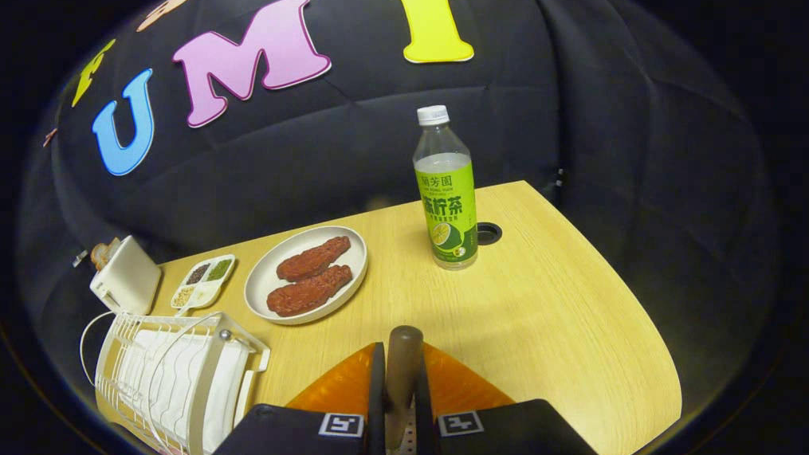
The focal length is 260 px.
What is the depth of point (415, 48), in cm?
39.4
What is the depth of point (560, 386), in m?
0.164
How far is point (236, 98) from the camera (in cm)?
38.4
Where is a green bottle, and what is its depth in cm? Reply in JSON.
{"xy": [442, 159], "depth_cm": 23.9}
